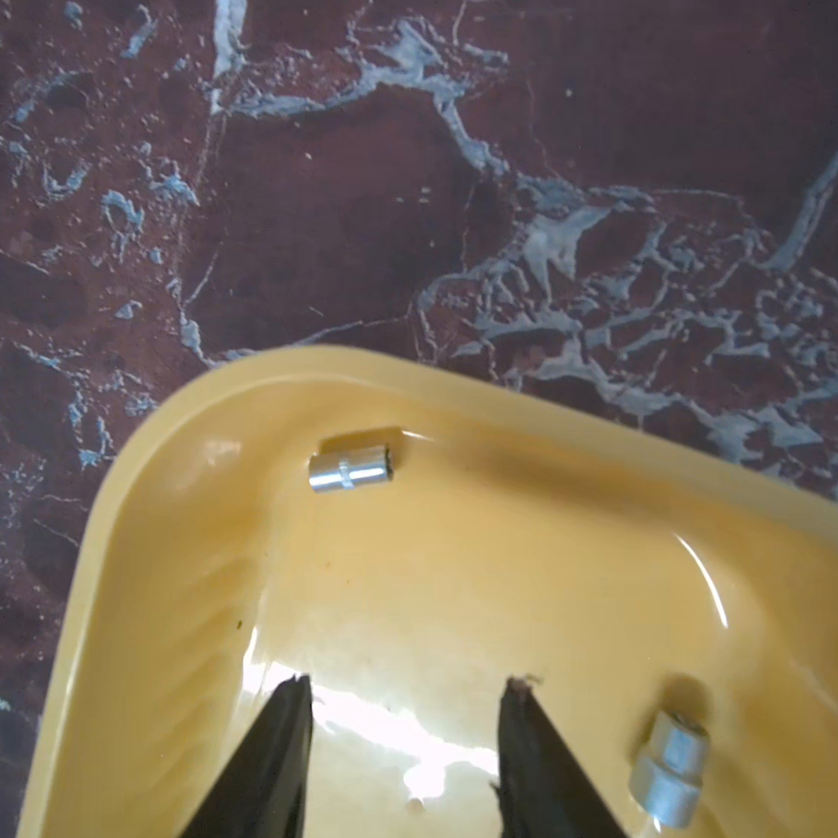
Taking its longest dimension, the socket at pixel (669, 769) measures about 2.6 cm.
